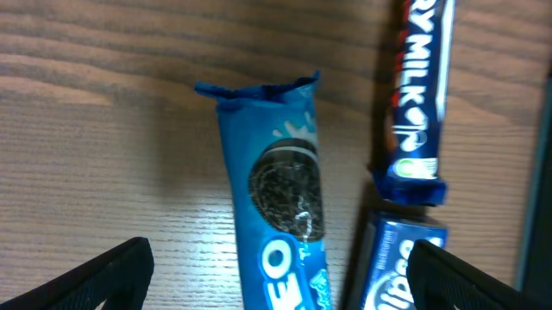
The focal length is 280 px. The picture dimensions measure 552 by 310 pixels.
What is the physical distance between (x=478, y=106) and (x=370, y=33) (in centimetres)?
7.6

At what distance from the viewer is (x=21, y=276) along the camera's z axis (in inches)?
5.90

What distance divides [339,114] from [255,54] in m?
0.055

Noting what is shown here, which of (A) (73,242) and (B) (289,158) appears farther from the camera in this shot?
(A) (73,242)

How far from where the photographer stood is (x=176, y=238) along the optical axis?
15.3 centimetres

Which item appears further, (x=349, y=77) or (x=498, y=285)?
(x=349, y=77)

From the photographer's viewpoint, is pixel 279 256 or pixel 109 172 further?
pixel 109 172

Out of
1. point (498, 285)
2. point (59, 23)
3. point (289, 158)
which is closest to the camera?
point (498, 285)

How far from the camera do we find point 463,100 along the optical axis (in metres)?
0.158

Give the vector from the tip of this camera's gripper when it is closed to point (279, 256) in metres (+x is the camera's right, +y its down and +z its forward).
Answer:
(0.002, 0.008, 0.021)

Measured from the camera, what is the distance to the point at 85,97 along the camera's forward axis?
143 mm

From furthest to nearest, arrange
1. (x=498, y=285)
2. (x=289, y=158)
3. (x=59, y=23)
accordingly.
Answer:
1. (x=59, y=23)
2. (x=289, y=158)
3. (x=498, y=285)

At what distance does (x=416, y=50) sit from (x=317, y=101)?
52 mm

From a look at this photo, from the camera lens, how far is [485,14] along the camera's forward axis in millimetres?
154

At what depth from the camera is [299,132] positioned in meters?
0.111

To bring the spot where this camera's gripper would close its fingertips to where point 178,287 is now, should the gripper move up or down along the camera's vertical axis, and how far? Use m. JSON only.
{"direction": "down", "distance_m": 0.041}

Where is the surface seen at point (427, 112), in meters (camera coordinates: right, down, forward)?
(0.070, -0.020, 0.131)

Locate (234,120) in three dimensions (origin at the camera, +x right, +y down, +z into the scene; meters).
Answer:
(-0.017, -0.014, 0.111)

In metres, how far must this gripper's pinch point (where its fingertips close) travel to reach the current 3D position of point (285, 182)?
0.028

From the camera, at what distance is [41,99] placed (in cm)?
14.1

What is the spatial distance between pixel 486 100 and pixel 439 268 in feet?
0.417

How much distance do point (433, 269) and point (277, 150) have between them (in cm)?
6.4

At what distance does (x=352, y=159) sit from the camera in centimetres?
15.6

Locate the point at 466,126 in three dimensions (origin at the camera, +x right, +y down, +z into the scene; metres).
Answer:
(0.108, -0.017, 0.160)

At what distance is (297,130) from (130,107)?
3.63 inches

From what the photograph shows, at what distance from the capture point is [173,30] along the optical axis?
0.142 meters

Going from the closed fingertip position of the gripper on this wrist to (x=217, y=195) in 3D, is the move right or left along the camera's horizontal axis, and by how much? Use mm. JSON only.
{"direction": "left", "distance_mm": 32}
